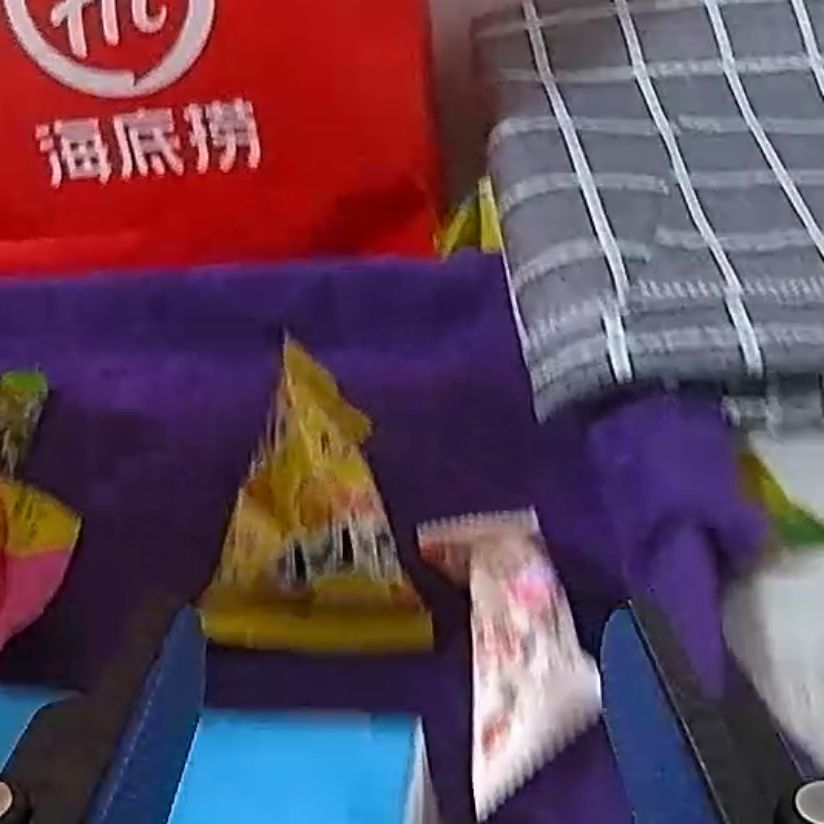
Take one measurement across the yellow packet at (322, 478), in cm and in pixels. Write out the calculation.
True size ≈ 8.3 cm
Edge pixels: (315, 650), (327, 373)
Apparent size = √((327 - 315)² + (650 - 373)²) = 277 px
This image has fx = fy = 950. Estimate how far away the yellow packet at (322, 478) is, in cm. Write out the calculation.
Distance from the camera = focal length × true size / apparent size = 950 × 8.3 / 277 = 28.5 cm
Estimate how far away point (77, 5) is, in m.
0.323
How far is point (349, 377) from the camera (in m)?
0.368
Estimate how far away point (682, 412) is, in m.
0.289
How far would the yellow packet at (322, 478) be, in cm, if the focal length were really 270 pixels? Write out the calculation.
Distance from the camera = focal length × true size / apparent size = 270 × 8.3 / 277 = 8.1 cm
